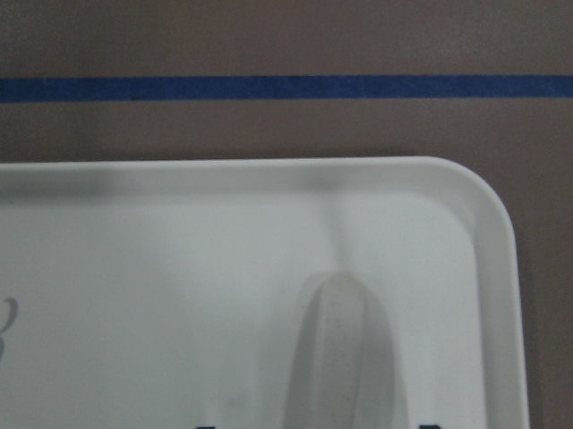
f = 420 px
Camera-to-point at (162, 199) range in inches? 6.3 inches
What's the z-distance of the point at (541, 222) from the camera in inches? 6.6 inches
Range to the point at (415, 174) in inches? 6.3 inches
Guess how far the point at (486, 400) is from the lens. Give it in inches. 6.2 inches
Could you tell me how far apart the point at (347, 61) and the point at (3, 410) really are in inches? 7.4 inches
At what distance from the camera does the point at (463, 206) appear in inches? 6.4 inches
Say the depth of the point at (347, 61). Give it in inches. 6.8 inches
